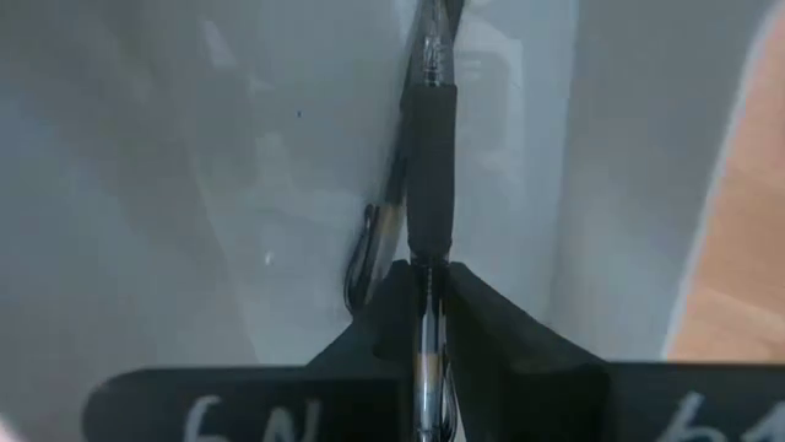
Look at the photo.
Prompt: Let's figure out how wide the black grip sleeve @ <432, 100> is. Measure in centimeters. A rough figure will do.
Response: That'd be about 1 cm.

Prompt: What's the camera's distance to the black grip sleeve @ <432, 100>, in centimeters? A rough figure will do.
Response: 9 cm from the camera.

